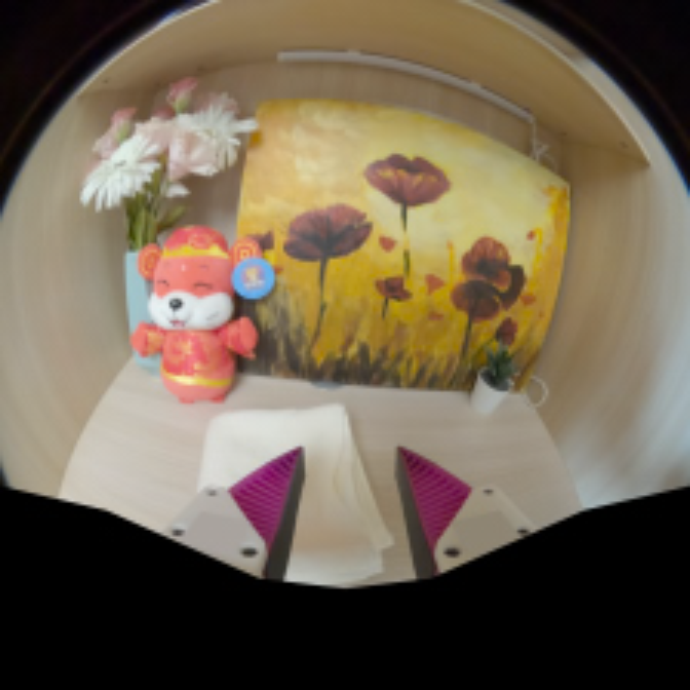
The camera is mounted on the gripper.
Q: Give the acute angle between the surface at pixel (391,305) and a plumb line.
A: 10°
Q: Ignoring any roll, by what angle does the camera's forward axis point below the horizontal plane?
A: 34°
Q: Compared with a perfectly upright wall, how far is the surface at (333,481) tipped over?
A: 53°
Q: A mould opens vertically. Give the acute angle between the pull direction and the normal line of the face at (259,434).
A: 4°
